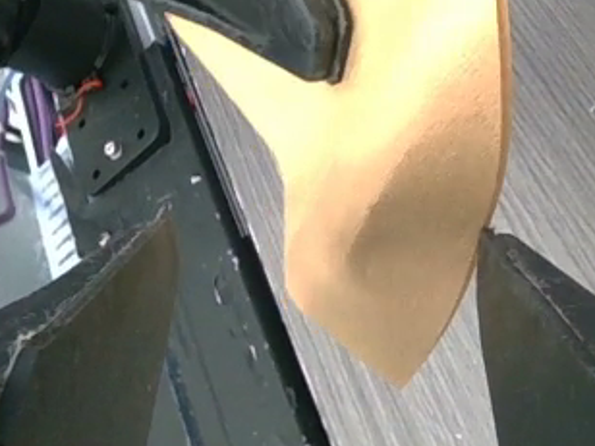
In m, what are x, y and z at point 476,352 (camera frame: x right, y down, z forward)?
(0.074, 0.053, 0.345)

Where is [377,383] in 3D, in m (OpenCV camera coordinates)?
(0.035, 0.069, 0.370)

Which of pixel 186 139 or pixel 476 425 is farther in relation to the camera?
pixel 186 139

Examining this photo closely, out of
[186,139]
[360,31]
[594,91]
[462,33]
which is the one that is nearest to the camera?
[462,33]

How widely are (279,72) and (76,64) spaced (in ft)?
1.186

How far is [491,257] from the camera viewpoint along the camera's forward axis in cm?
13.3

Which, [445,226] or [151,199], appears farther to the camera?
[151,199]

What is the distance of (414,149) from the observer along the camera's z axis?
146 millimetres

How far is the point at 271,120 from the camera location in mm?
181

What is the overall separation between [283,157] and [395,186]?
0.036m

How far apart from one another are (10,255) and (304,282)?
1.362ft

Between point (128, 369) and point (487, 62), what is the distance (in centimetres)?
7.1

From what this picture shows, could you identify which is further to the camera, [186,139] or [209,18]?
[186,139]

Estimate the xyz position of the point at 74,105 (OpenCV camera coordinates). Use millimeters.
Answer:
(-139, -74, 525)

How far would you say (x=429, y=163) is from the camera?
146mm

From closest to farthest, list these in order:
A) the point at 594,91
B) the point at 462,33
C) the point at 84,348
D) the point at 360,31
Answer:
the point at 84,348
the point at 462,33
the point at 360,31
the point at 594,91

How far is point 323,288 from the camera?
0.175 meters

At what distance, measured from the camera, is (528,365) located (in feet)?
0.362

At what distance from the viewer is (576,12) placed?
0.346 m

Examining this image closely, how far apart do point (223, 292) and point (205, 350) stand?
30 mm

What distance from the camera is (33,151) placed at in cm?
55.8

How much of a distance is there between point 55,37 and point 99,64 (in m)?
0.037

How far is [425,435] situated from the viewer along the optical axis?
0.352 metres
